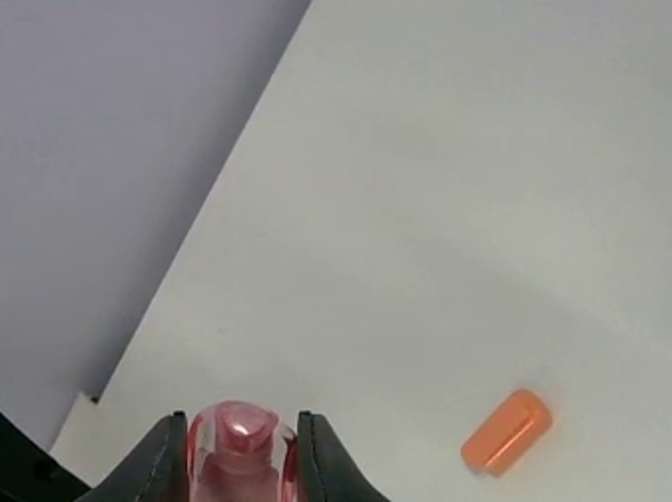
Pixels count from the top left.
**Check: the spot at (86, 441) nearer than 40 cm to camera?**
No.

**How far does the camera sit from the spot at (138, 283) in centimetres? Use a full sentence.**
The distance from the camera to the spot at (138, 283) is 68.2 cm.

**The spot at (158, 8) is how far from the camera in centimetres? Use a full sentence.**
The depth of the spot at (158, 8) is 60.9 cm.

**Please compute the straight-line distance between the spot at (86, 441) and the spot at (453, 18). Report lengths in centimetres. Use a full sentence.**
Measured in 3D, the distance from the spot at (86, 441) to the spot at (453, 18) is 43.9 cm.

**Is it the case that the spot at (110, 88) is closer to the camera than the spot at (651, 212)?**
No.

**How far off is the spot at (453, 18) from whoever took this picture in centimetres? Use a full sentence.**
The spot at (453, 18) sits 52.6 cm from the camera.

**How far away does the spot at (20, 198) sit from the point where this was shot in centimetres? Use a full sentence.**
The range from the camera to the spot at (20, 198) is 59.7 cm.

